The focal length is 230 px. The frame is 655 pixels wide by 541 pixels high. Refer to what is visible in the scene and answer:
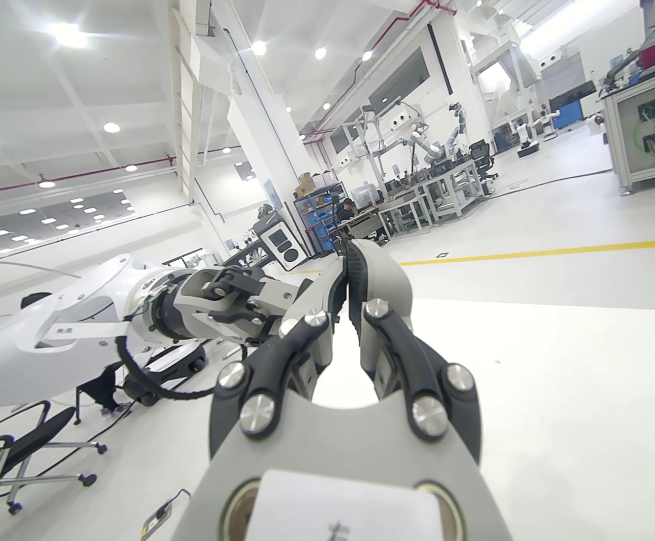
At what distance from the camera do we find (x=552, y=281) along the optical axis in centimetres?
159.2

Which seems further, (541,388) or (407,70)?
(407,70)

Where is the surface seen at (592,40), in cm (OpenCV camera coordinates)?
(503.4, -436.7, 463.1)

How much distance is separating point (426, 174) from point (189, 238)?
6.701 meters

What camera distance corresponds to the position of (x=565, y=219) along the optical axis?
2.281 meters

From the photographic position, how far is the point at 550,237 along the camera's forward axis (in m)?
2.095

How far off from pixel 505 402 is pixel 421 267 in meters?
2.510

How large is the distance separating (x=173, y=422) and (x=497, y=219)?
4.036 meters

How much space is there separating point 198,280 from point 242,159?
8.039 m

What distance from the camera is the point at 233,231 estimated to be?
6911 mm

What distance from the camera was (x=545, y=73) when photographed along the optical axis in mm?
5565

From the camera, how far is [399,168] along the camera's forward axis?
578.8 centimetres

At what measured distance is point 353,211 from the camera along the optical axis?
465.9 centimetres

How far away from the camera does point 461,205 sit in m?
3.979

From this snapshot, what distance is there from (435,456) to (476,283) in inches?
87.02

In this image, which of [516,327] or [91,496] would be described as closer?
[516,327]

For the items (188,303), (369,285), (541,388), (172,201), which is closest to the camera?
(369,285)

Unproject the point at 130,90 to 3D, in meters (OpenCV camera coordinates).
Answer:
(-4.549, -3.399, 4.790)

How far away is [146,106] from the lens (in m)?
5.259

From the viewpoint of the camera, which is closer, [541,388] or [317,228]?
[541,388]

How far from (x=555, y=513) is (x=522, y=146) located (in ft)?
25.713

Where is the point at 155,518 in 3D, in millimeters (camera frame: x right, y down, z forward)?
(-937, 1293, 1099)

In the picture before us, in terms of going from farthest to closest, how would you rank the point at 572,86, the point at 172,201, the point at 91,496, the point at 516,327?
the point at 172,201 → the point at 572,86 → the point at 91,496 → the point at 516,327
